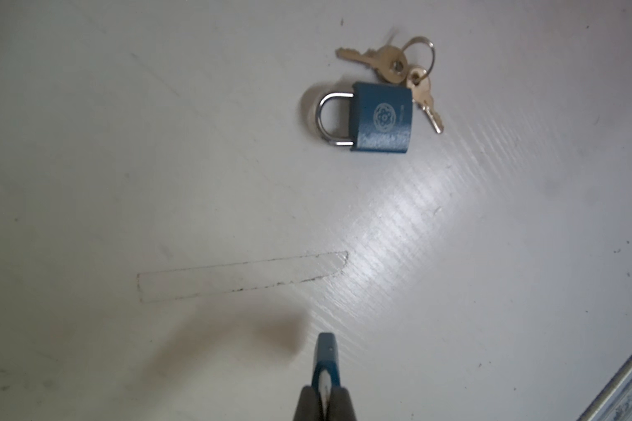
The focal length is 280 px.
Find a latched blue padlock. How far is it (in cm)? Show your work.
Pixel: (382, 109)
Opposite edges: (315, 112), (411, 120)
Apparent size = sqrt((411 - 315)**2 + (120 - 112)**2) = 96 px
True size ~ 4.0 cm
Distance = focal length * true size / apparent size = 280 * 4.0 / 96 = 11.7 cm
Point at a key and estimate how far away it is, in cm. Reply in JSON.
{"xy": [420, 88], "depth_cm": 12.4}
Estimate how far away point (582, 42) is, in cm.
14.2
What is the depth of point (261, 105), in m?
0.109
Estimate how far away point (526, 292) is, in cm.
17.6
